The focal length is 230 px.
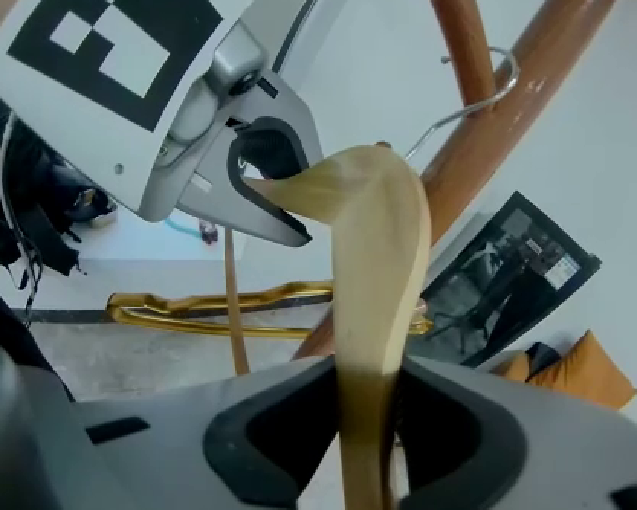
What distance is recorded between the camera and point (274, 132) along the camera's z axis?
0.13 m

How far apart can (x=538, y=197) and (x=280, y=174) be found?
1219 millimetres

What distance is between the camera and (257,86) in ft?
0.36

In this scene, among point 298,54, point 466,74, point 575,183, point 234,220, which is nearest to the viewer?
point 466,74

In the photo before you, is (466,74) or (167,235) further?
(167,235)

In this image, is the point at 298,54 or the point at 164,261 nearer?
the point at 298,54

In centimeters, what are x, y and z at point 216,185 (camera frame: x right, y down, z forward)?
(-5.6, -3.7, 12.1)

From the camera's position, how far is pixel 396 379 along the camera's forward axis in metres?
0.08

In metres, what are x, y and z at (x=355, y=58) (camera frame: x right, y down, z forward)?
(0.068, -0.479, 0.452)

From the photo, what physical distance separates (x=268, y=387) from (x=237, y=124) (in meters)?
0.12

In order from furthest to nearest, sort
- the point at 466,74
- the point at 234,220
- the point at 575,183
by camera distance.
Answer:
the point at 575,183 > the point at 234,220 > the point at 466,74

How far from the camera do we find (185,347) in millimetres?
838

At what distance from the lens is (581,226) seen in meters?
0.60

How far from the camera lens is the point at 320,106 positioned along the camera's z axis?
52.7 cm

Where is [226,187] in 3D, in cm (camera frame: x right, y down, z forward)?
(-5.2, -3.7, 12.6)

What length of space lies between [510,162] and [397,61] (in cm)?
84.6

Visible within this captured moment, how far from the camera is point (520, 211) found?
0.60 meters

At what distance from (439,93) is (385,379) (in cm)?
85.0

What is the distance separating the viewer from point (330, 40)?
40.7 cm

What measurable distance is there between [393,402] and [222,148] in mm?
144

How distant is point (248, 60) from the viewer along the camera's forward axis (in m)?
0.07

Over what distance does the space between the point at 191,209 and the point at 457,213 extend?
0.14m

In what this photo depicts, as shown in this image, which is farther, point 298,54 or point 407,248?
point 298,54
